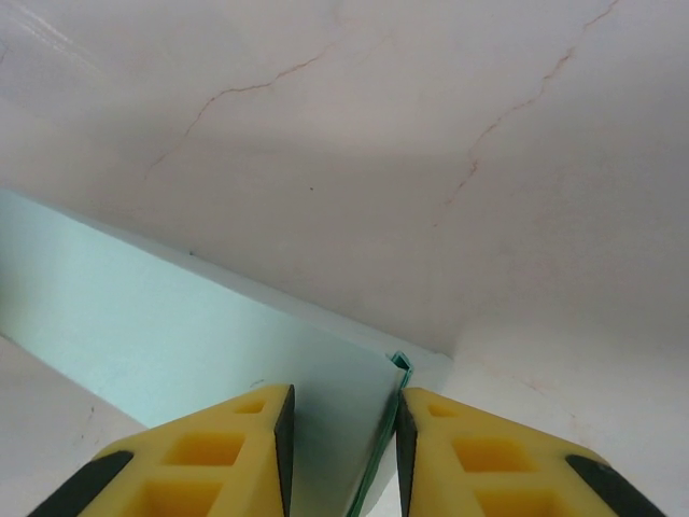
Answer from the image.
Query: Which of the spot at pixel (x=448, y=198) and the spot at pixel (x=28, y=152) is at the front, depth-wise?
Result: spot at pixel (x=448, y=198)
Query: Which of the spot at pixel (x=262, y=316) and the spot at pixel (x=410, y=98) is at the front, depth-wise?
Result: spot at pixel (x=262, y=316)
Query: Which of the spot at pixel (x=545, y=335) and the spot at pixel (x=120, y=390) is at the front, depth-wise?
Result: spot at pixel (x=120, y=390)
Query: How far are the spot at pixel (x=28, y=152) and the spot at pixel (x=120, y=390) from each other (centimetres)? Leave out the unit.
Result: 26
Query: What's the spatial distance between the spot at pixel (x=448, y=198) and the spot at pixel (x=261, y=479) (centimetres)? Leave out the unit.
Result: 16
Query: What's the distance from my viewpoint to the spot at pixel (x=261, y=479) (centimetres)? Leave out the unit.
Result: 6
